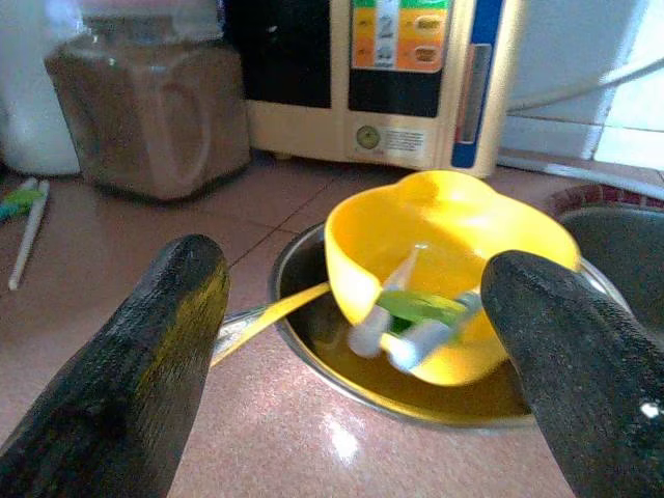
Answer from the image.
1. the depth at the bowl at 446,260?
23 cm
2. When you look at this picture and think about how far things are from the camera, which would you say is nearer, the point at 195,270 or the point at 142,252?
The point at 195,270
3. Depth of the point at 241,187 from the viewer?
36 cm
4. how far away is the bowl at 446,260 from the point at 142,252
19 cm
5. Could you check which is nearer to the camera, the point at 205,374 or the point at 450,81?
The point at 205,374
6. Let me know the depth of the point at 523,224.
21 cm
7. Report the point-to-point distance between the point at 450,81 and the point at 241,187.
19 cm
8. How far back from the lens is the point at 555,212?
34 cm
